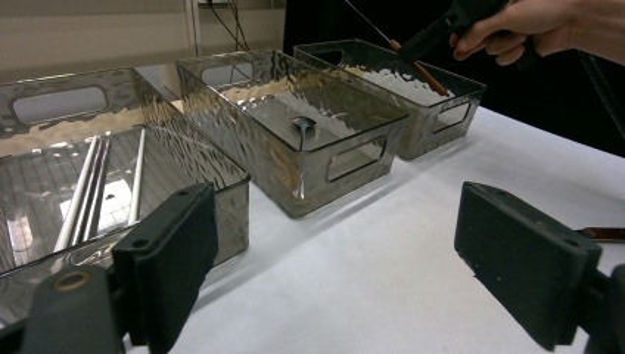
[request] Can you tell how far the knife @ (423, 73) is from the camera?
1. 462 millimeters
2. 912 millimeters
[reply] 1
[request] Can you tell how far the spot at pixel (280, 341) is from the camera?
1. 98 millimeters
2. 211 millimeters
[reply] 2
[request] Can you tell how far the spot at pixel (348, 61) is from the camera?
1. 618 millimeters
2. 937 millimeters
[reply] 1
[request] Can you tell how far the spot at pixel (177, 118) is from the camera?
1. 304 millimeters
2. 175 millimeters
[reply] 1
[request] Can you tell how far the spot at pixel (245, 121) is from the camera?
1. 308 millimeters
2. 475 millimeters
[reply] 1
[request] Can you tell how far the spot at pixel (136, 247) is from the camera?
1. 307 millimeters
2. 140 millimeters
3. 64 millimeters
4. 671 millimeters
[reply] 3
